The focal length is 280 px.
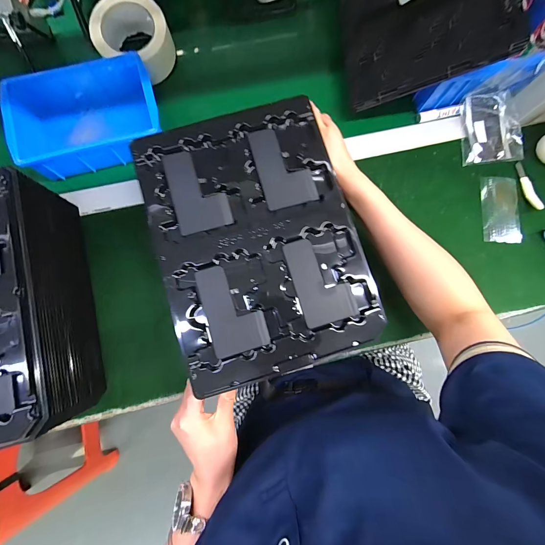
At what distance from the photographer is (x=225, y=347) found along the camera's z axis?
0.30 m

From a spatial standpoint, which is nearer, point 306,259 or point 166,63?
point 306,259

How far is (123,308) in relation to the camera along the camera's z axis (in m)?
0.43

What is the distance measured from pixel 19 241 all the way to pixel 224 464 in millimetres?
336

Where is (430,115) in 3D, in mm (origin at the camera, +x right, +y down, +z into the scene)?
(264, -261, 471)

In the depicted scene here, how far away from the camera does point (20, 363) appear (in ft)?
0.93

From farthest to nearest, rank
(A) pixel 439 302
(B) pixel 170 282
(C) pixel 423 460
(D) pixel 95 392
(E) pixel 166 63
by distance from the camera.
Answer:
1. (E) pixel 166 63
2. (D) pixel 95 392
3. (A) pixel 439 302
4. (B) pixel 170 282
5. (C) pixel 423 460

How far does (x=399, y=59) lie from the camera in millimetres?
413

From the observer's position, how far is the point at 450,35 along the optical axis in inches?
15.10

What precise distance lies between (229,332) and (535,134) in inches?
22.06

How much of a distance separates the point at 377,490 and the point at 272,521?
87 mm

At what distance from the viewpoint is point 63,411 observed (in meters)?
0.32

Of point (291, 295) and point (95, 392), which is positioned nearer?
point (291, 295)

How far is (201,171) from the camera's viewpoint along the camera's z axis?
0.32 m

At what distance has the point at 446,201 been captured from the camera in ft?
1.52

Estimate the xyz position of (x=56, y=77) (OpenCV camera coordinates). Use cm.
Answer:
(-31.6, -28.6, 41.4)

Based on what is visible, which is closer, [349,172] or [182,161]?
[182,161]

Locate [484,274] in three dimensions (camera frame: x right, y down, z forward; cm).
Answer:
(33.4, 0.3, 44.6)

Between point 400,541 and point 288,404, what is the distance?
248 millimetres

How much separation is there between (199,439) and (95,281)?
0.28 metres

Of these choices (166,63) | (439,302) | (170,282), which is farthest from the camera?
(166,63)

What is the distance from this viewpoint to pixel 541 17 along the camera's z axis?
41.2 cm

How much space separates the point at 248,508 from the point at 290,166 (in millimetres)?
336
